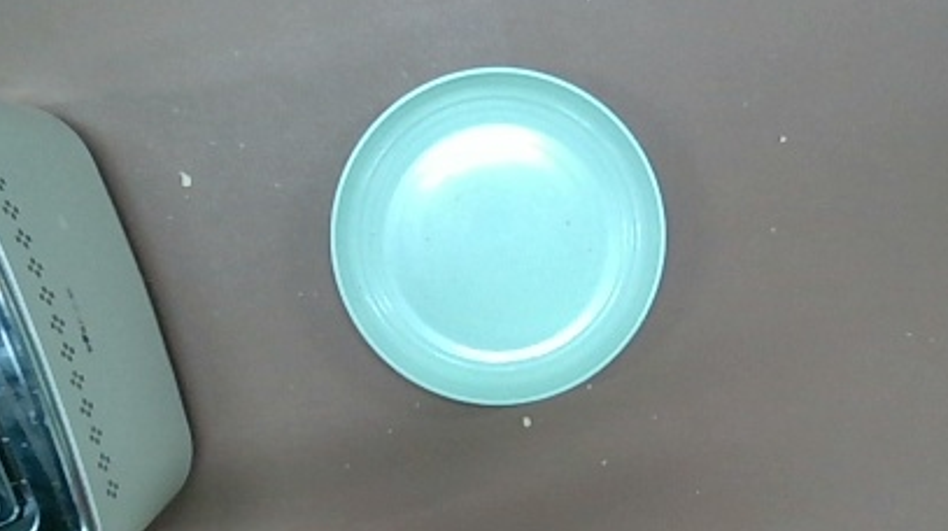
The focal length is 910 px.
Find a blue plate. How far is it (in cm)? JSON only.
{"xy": [499, 229], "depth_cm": 54.9}
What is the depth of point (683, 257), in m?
0.570
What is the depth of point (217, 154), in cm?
53.3
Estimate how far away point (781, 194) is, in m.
0.570
